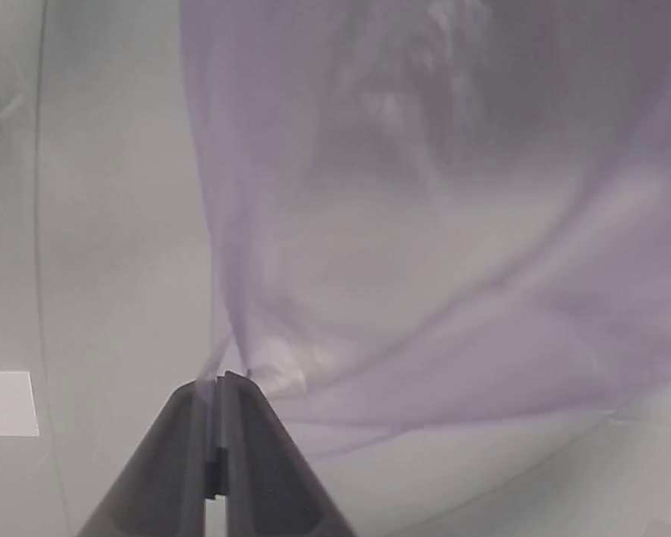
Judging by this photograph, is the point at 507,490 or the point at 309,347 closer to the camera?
the point at 309,347

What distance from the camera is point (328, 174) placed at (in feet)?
0.764

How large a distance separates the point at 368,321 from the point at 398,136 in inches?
4.55

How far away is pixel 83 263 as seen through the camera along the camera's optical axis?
0.187 metres

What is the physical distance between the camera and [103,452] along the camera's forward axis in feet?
0.627

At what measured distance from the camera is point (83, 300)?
0.187 metres

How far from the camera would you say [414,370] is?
25.7cm

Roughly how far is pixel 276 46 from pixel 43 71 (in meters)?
0.152

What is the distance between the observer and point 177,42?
20.6 centimetres

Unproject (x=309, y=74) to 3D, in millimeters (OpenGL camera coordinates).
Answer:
(-12, 118, -224)

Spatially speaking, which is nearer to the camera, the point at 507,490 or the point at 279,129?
the point at 279,129

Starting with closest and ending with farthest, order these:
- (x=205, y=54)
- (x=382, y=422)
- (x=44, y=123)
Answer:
1. (x=44, y=123)
2. (x=205, y=54)
3. (x=382, y=422)

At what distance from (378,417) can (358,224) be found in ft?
0.392

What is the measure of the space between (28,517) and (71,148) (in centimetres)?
22.9

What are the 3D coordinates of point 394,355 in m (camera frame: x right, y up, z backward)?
(0.037, -0.053, -0.250)

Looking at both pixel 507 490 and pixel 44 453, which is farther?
pixel 507 490

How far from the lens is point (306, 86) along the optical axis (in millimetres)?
224

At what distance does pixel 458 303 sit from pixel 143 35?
0.271m

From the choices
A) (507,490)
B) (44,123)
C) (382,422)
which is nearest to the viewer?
(44,123)

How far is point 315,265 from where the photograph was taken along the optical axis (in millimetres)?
230

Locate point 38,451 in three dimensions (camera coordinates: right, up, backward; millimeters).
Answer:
(-157, -116, -175)

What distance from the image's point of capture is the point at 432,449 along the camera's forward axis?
27.6 cm

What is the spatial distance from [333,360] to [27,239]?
7.47 inches
